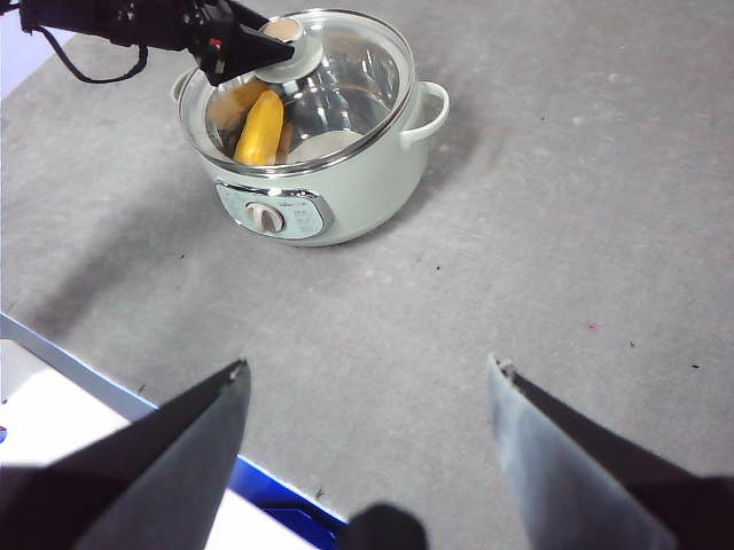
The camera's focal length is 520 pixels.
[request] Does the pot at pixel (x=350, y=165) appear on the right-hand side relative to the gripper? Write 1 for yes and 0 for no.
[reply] 0
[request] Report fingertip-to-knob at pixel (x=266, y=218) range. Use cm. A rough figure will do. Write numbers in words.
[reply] Thirty-nine centimetres.
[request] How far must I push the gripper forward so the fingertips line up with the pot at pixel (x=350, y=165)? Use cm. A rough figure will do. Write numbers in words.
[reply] Thirty-five centimetres.
